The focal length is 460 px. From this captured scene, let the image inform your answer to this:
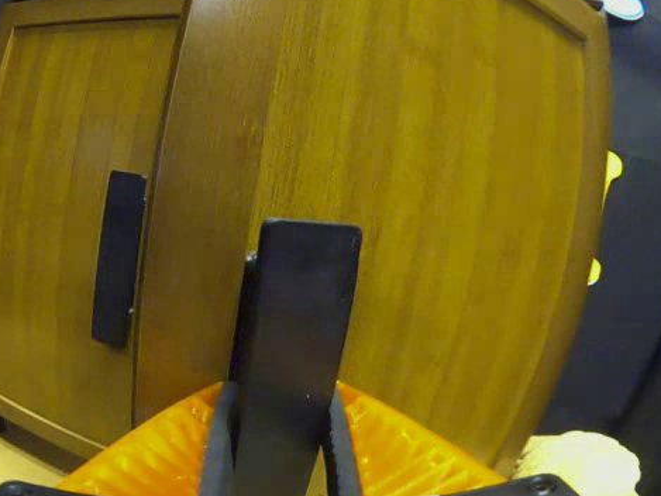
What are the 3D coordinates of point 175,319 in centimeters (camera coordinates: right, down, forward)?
(-5.1, 2.9, 14.5)

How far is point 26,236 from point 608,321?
1.053m

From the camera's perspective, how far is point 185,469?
93 millimetres

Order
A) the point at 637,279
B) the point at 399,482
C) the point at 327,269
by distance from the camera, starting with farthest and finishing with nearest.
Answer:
the point at 637,279 → the point at 327,269 → the point at 399,482

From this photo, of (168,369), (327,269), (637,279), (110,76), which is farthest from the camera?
(637,279)

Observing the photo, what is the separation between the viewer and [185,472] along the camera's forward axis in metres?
0.092

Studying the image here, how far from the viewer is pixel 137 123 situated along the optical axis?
0.313m

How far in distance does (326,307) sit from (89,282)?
294mm

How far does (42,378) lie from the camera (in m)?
0.370

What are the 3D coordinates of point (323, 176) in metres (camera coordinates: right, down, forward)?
(-0.002, -0.031, 0.171)

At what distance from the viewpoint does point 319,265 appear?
0.390 ft

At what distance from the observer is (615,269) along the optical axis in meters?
0.838

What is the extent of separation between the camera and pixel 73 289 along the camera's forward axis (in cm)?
34.2

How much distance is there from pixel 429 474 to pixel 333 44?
16.5 centimetres

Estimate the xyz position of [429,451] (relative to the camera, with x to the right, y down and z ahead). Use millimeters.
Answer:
(26, 60, 104)

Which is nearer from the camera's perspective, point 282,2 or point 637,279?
point 282,2

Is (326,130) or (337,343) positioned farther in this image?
(326,130)

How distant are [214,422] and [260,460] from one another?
21 mm

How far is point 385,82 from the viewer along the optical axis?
0.175 m

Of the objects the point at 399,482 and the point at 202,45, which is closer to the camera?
the point at 399,482

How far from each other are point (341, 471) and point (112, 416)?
356mm

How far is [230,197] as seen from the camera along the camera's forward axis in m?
0.144

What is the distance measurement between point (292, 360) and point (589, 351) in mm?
996
